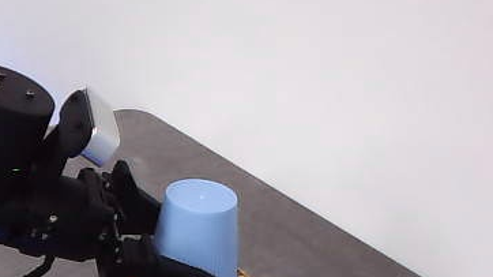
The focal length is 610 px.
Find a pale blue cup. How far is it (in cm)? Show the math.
Location: (196, 229)
Opposite edges: (160, 252), (235, 263)
Apparent span = √((235 − 160)² + (263 − 252)²) = 76 px
Actual span ≈ 5.7 cm
Distance from the camera = focal length × actual span ÷ apparent span = 610 × 5.7 ÷ 76 = 45.8 cm
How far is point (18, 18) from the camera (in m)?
1.353
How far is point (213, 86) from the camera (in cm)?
105.5
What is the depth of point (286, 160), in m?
1.004
